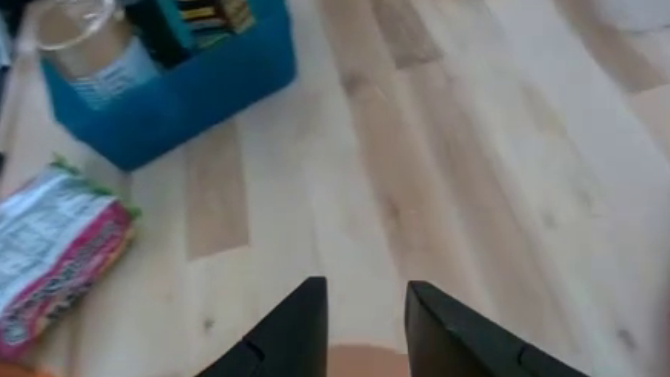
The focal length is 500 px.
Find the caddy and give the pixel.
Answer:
[177,51]

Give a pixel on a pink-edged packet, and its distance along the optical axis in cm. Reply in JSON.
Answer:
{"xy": [25, 258], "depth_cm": 30.7}

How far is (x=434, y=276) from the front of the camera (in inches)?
11.50

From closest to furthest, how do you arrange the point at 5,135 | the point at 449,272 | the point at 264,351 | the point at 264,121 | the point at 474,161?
the point at 264,351, the point at 449,272, the point at 474,161, the point at 264,121, the point at 5,135

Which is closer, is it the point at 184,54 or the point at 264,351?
the point at 264,351

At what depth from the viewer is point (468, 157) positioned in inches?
13.20

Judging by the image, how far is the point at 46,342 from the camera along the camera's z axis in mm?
320

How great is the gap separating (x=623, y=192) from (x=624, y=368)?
106 mm

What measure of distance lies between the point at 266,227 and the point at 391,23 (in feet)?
0.687

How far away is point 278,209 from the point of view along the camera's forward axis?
1.124 feet

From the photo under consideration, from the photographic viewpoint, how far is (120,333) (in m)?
0.313

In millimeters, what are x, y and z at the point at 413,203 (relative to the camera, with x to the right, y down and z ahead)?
(50, 10, 324)

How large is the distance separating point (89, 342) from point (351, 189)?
20.0cm

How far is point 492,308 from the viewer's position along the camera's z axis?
0.275m

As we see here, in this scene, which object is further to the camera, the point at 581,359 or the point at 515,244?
the point at 515,244

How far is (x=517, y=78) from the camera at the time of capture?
14.34 inches

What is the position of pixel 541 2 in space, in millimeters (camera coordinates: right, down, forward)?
(163, -146, 403)

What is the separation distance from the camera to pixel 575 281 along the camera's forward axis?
0.899ft

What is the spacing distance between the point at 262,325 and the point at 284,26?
321 mm
